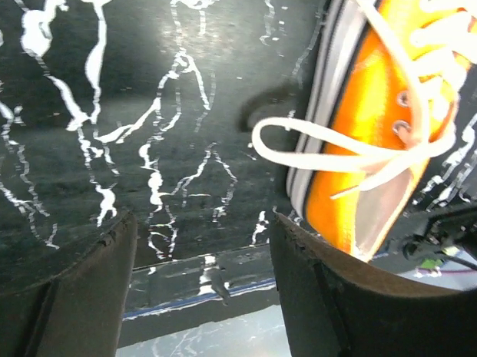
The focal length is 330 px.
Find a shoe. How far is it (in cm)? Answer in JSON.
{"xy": [405, 34], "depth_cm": 17.3}
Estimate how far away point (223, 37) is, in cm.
18.1
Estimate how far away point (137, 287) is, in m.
0.29
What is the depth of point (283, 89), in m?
0.21
